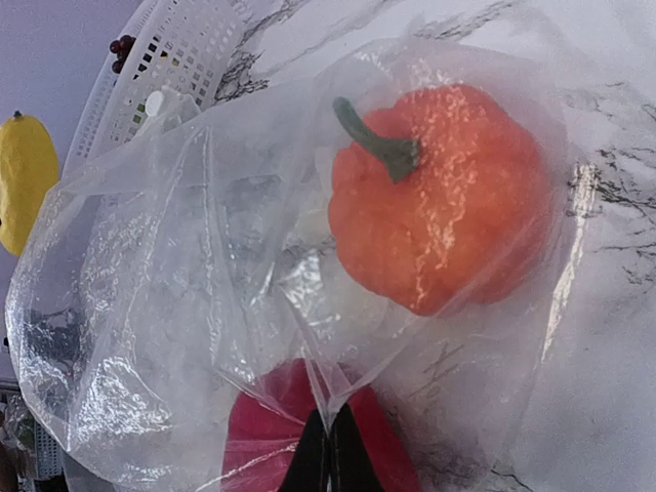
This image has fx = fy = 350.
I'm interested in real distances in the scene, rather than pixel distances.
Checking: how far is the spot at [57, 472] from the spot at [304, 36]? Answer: 120.0 cm.
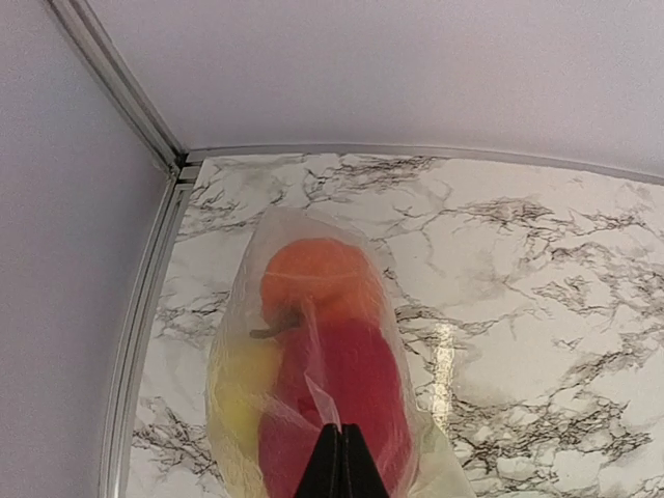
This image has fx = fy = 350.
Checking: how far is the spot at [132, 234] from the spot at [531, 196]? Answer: 49.8 cm.
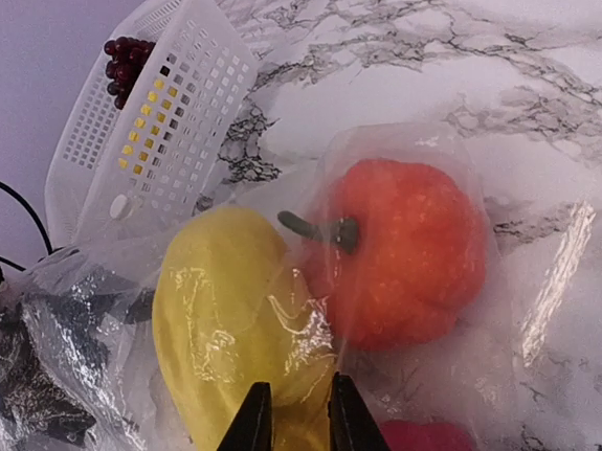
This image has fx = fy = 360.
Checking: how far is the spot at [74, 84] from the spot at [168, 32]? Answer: 57.8 cm.
